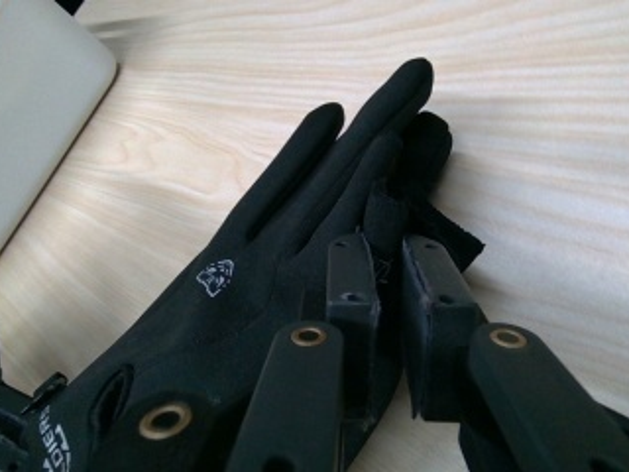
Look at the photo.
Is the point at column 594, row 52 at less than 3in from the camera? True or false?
False.
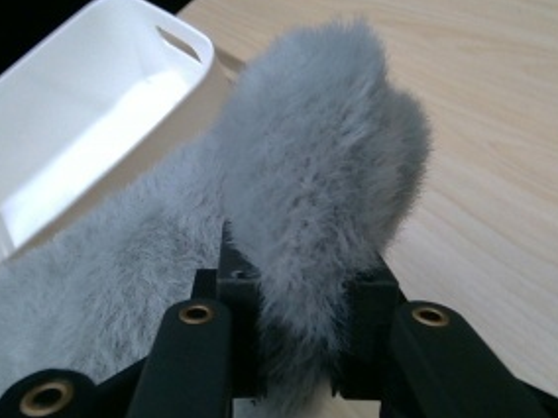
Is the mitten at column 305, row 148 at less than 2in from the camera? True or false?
False.
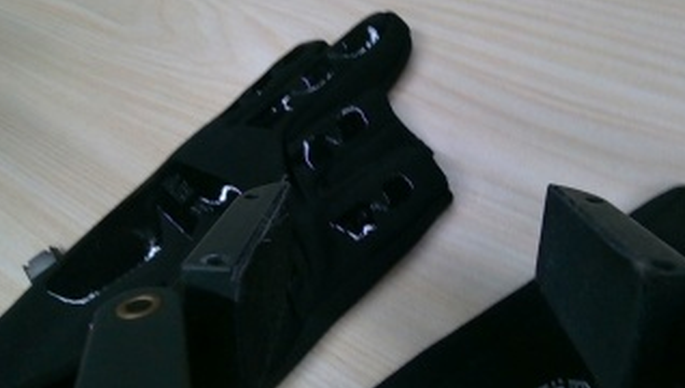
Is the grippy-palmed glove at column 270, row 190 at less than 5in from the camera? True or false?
True.
